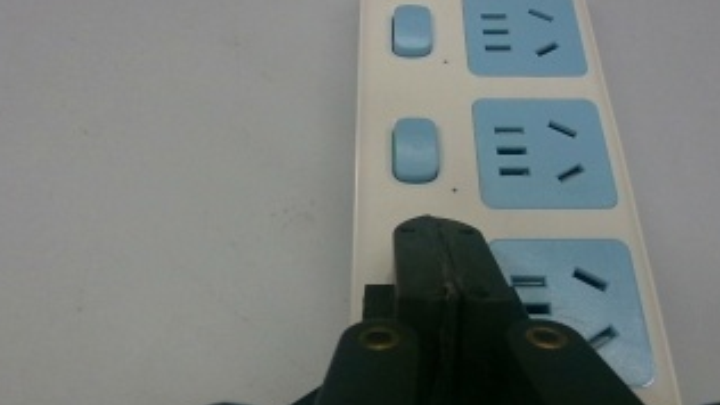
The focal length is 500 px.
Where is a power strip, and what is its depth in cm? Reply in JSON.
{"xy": [488, 146], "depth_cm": 12.8}
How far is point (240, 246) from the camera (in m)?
0.149
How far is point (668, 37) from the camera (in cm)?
18.7
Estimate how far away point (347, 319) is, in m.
0.139
